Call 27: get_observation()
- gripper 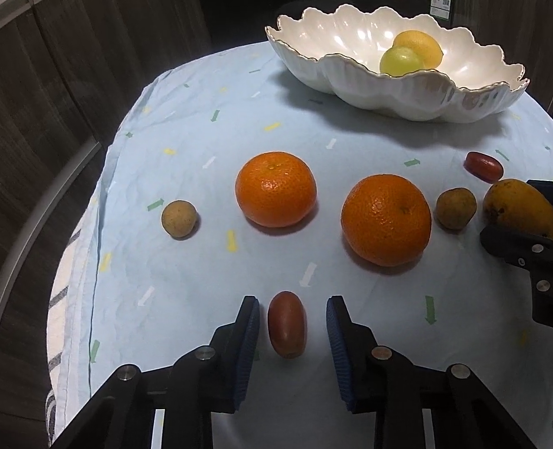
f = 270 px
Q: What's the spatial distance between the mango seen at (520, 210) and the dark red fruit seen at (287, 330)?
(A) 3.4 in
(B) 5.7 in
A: B
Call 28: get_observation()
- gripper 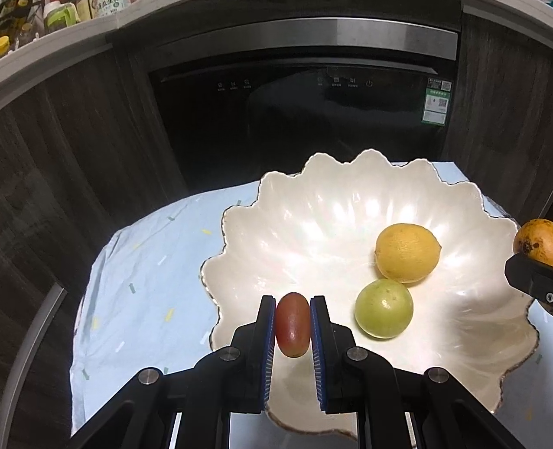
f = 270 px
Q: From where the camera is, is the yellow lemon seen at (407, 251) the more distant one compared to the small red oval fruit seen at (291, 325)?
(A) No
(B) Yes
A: B
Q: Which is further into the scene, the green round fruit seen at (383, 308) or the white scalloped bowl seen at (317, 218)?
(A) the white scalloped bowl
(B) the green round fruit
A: A
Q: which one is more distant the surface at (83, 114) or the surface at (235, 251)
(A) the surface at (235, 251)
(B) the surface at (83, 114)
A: B
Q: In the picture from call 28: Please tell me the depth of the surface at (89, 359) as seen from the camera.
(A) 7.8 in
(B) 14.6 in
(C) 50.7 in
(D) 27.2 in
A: A
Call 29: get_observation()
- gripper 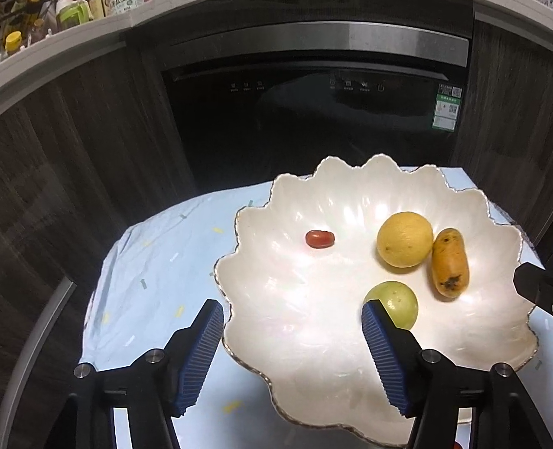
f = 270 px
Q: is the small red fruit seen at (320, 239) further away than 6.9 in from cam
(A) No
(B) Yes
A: B
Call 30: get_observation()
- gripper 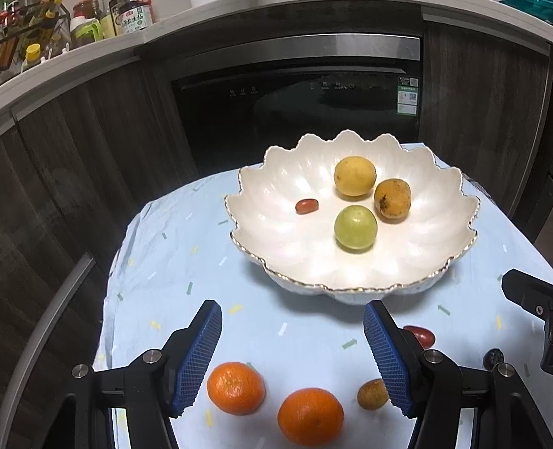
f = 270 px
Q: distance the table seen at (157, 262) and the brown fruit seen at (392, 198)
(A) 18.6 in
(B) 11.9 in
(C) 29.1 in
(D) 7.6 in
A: B
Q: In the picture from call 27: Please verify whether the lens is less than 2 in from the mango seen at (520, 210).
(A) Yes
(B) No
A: B
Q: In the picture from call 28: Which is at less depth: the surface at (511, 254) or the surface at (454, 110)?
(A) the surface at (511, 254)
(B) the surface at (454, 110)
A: A
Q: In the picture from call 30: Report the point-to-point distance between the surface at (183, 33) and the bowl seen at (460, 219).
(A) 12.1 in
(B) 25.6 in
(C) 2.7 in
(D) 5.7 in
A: B
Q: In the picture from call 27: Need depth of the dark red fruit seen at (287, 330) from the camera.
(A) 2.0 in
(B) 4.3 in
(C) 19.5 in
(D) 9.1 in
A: B
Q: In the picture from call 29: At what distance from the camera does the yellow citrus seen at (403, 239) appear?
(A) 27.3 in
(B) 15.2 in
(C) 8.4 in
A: C
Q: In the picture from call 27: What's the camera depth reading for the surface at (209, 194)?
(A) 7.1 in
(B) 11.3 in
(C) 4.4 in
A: A
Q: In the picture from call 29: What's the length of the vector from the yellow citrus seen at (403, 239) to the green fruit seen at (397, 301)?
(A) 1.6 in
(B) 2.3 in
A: B
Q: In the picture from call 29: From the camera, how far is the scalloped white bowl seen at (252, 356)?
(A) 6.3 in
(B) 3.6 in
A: A
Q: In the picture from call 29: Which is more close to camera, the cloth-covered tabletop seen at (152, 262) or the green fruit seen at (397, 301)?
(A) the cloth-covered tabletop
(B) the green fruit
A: B
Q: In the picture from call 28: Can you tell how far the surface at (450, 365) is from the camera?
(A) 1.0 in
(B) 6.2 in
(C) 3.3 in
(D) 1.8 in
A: B
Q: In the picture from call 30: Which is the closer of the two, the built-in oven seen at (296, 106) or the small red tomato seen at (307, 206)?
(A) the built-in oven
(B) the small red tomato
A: B
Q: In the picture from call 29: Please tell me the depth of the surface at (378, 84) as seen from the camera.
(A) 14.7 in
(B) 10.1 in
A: A
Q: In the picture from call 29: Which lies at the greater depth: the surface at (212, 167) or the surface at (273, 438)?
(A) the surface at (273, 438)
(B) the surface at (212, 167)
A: B
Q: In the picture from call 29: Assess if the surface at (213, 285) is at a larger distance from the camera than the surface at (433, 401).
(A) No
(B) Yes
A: B
